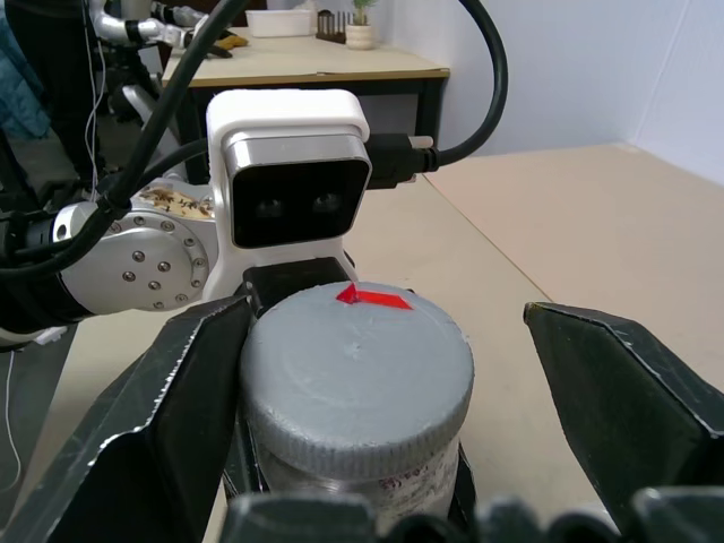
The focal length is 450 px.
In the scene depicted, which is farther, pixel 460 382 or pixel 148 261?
pixel 148 261

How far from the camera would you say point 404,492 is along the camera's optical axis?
7.7cm

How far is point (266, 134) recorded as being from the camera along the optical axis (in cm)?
12.5

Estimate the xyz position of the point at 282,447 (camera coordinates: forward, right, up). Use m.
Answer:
(0.075, -0.013, -0.030)

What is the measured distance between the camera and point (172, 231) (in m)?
0.200

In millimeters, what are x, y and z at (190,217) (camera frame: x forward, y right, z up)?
(201, -75, 24)

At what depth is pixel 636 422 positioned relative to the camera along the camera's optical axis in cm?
6.7

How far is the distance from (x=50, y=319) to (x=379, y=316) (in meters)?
0.208

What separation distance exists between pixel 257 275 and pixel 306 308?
5.6 cm

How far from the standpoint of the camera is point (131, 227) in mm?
197

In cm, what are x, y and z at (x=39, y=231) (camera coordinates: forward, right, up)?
(20.9, -15.1, 1.9)

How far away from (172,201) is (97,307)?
6.7 centimetres

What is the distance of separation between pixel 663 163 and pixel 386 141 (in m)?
0.787

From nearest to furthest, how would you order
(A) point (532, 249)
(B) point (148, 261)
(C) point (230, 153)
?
(C) point (230, 153) → (B) point (148, 261) → (A) point (532, 249)

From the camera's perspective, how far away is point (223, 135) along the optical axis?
0.125 m

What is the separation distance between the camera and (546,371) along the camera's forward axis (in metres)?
0.093

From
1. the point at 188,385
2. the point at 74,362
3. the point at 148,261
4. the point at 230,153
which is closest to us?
the point at 188,385

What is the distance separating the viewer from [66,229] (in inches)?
8.18

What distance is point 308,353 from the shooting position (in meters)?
0.088

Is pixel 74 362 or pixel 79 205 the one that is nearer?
pixel 79 205

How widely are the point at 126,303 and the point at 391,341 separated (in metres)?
0.175

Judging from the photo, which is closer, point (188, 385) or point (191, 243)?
point (188, 385)

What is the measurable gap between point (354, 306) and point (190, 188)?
0.514 ft
